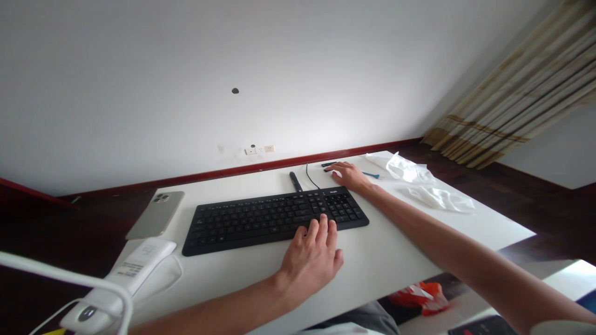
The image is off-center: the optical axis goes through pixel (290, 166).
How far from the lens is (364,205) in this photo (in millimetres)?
384

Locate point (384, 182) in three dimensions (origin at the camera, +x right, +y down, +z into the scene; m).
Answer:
(0.309, 0.070, 0.474)

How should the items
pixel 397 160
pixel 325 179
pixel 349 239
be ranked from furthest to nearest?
pixel 397 160 → pixel 325 179 → pixel 349 239

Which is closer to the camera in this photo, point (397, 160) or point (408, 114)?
point (397, 160)

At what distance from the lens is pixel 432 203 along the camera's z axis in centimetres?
39.4

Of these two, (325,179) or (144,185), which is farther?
(144,185)

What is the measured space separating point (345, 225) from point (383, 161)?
0.365 meters

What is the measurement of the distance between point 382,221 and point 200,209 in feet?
1.534

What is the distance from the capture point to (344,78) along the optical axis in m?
1.235

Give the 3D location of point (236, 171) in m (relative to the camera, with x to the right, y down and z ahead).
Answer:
(-0.612, 0.064, 1.631)

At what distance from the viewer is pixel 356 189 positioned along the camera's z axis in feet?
1.352

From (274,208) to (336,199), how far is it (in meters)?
0.175

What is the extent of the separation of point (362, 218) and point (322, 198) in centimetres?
11.2

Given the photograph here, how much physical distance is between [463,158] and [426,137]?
1.582ft

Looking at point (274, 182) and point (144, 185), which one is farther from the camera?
point (144, 185)

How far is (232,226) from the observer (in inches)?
13.49

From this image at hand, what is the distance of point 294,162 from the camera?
1.656 meters

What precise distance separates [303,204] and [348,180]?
16.7 centimetres

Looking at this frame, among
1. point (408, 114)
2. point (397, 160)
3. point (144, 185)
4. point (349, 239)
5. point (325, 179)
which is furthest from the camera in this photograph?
point (408, 114)

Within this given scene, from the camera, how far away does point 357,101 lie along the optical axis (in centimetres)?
129.1

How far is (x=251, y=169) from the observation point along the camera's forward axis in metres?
1.697

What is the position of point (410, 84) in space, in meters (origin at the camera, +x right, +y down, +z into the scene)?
(1.038, -0.939, 1.235)

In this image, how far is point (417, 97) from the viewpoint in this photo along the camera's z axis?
4.300ft
